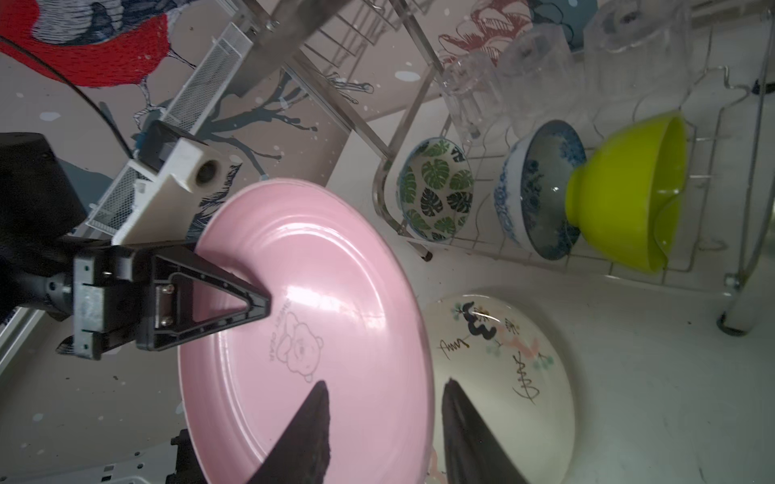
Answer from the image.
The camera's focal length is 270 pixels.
Input: If the camera pans steadily, which direction, right or left, keeps the blue-white bowl at (545, 157) in view the longest?
Output: Right
Input: Suppose two grippers wait at opposite side edges of the image. Which one, right or left, has the longer reach to the blue-white bowl at (545, 157)?
Output: Left
